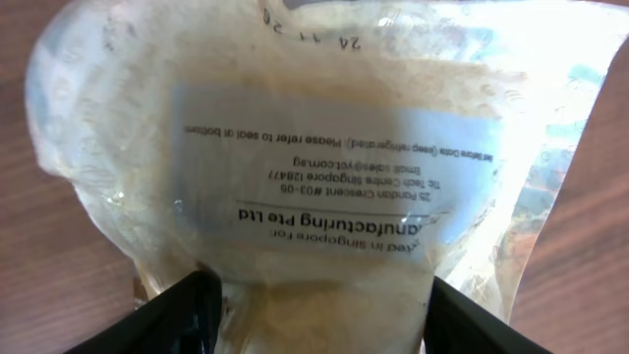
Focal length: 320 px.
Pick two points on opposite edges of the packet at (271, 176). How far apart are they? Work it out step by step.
Actual span ≈ 16.5 cm
Endpoints: (62, 176), (562, 176)
Apparent span = 562 − 62 = 500 px
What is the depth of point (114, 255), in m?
0.109
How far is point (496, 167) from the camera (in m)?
0.101
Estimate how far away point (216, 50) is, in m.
0.088
